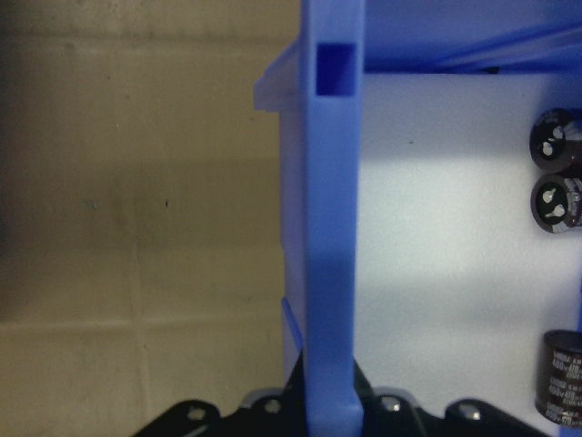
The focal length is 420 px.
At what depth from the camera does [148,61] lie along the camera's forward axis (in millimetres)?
329

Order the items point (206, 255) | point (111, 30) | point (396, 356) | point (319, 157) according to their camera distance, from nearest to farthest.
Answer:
1. point (319, 157)
2. point (396, 356)
3. point (111, 30)
4. point (206, 255)

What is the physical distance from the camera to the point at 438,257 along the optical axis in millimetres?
238

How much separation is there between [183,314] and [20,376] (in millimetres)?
158

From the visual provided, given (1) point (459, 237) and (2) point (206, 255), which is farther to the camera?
(2) point (206, 255)

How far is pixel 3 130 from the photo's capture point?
1.071 ft

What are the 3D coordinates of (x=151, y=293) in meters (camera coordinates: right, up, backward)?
(-0.129, -0.068, -0.380)

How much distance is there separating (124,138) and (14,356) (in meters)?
0.223

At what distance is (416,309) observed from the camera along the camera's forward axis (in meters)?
0.244

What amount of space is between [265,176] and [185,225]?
0.270 ft

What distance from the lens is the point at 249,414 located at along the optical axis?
0.113 meters

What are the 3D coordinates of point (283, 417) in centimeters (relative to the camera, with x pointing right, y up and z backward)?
(-0.3, -5.2, -10.9)

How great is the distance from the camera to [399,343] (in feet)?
0.814

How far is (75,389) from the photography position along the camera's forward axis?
0.394 metres

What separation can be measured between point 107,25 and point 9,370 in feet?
1.030

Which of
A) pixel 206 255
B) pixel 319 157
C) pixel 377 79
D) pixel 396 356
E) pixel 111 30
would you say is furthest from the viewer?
pixel 206 255

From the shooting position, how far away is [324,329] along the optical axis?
10.6 cm

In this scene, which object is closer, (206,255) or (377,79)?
(377,79)

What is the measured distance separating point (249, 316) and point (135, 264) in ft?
0.378

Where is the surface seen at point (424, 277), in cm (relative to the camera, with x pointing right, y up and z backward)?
(7.4, -3.4, -24.0)

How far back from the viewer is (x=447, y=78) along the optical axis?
21.6cm

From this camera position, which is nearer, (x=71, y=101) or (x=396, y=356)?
(x=396, y=356)

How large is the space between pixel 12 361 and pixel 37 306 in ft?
0.201
